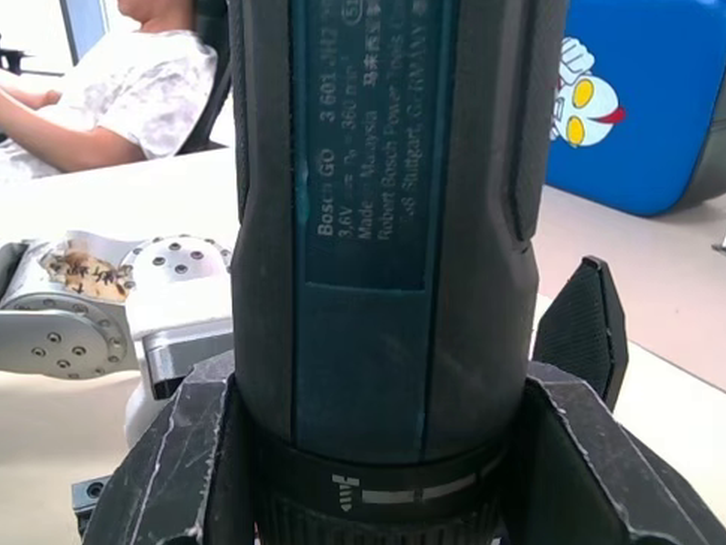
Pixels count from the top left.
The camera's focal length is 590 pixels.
pixel (663,75) ↔ pixel (475,131) distance (inches):
21.2
pixel (609,50) ↔ pixel (657,378) distance (inches):
13.4
pixel (127,90) ↔ pixel (502,196) distance (inches):
50.6
range delta pixel (127,90) minus pixel (657,378) (inches):
33.4
pixel (271,122) depth (inches):
2.4
camera-to-pixel (502,196) distance (inches):
2.5
farther target (pixel (475,131), pixel (609,50)):
pixel (609,50)
